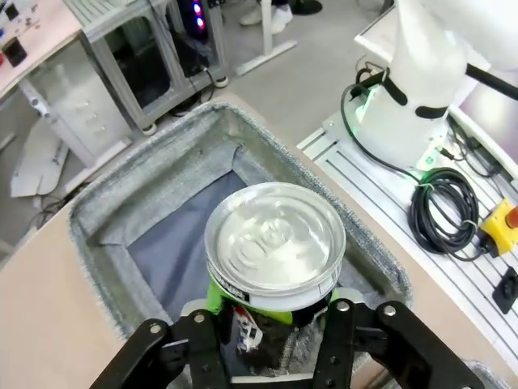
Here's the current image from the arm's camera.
<question>open gripper how much for the silver can at pixel 276,237? Roughly is fine. Tell me briefly.</question>
<answer>The silver can at pixel 276,237 measures 2 inches across.</answer>
<question>How far away from the viewer does the silver can at pixel 276,237 sit? Roughly is fine. Tell me briefly.</question>
<answer>From the viewpoint of this photo, the silver can at pixel 276,237 is 4 inches away.</answer>
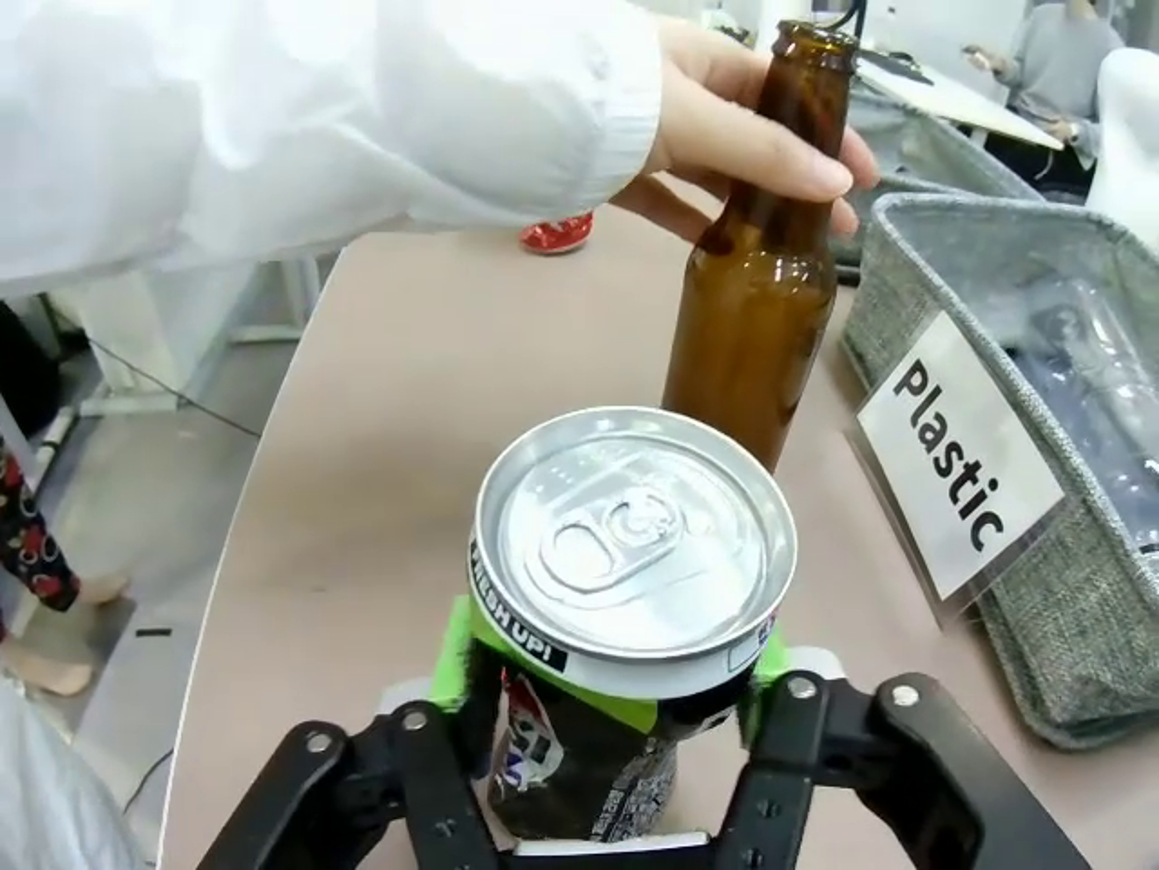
<question>How far away from the viewer does the basket at pixel 1069,615 sit? Roughly is fine. Tell me briefly.</question>
<answer>From the viewpoint of this photo, the basket at pixel 1069,615 is 7 inches away.</answer>
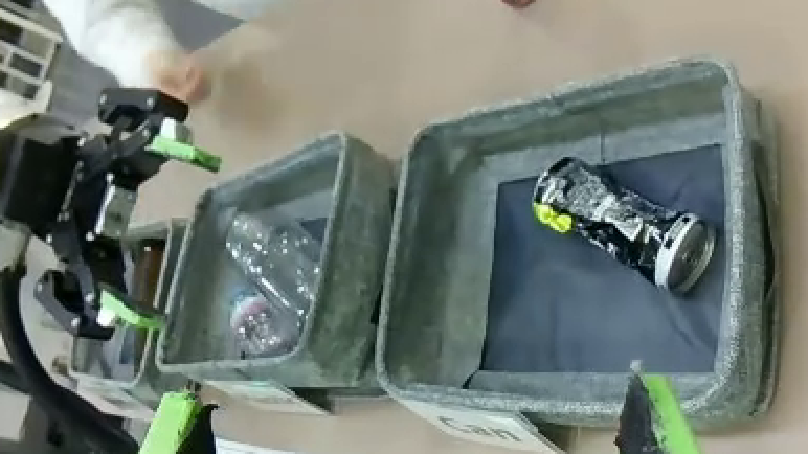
<question>How far away from the viewer does the black can at pixel 668,245 sit? Roughly is fine. Tell me briefly.</question>
<answer>From the viewpoint of this photo, the black can at pixel 668,245 is 18 inches away.</answer>
